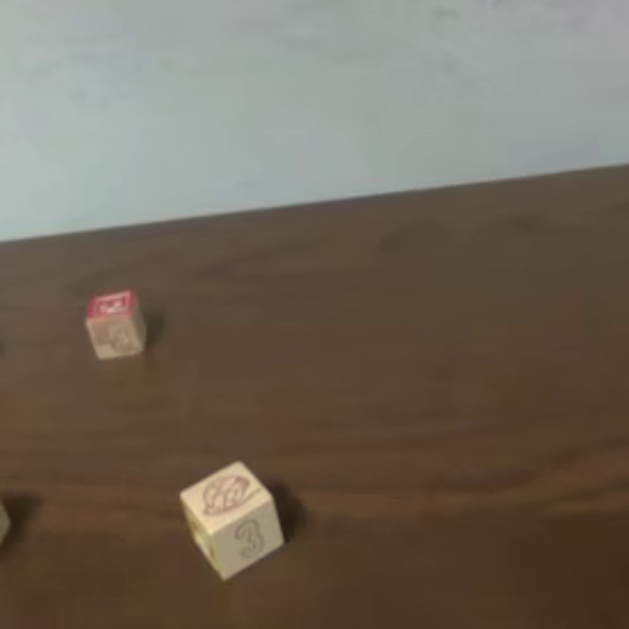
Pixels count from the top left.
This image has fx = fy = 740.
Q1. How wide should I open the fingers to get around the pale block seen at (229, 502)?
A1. Around 3.5cm.

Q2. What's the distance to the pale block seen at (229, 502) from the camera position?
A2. Around 30.3cm.

